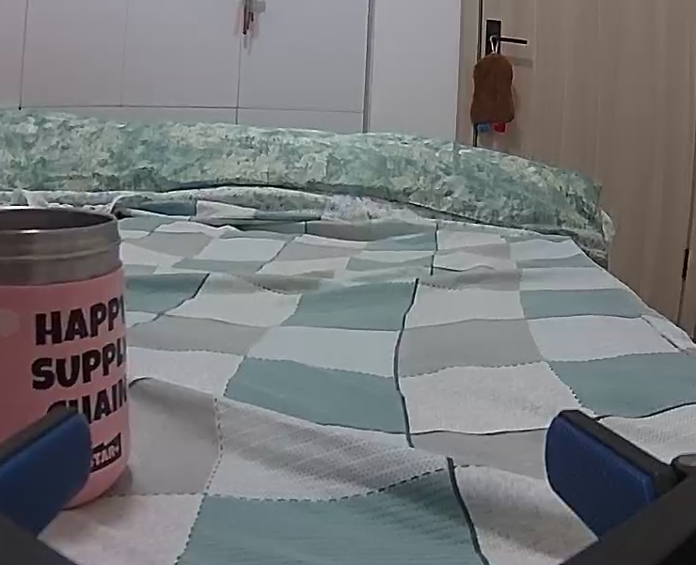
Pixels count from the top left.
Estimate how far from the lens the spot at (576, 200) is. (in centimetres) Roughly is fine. 118 centimeters
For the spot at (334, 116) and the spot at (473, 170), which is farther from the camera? the spot at (334, 116)
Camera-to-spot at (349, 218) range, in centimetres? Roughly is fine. 106 centimeters
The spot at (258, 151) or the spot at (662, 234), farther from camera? the spot at (662, 234)
